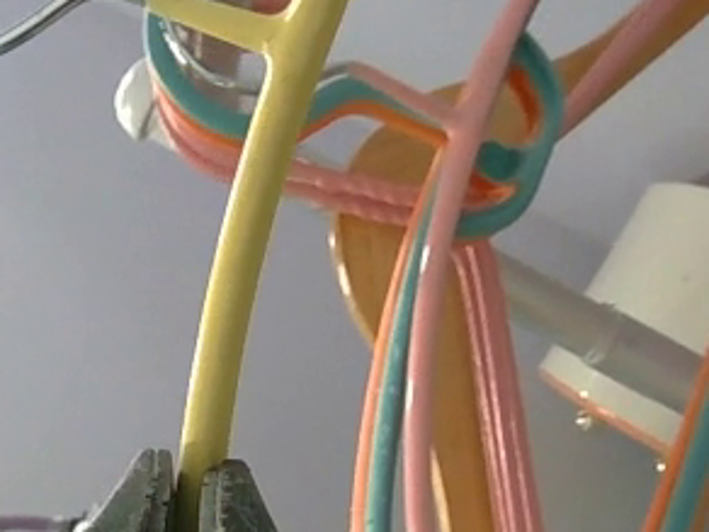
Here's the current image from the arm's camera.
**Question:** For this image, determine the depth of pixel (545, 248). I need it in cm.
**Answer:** The distance from the camera to pixel (545, 248) comes out to 94.9 centimeters.

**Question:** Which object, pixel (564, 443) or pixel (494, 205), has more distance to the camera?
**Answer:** From the camera's viewpoint, the farther of pixel (564, 443) and pixel (494, 205) is pixel (564, 443).

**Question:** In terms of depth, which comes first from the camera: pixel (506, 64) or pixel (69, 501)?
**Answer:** Looking at pixel (506, 64) and pixel (69, 501), the camera sits closer to pixel (506, 64).

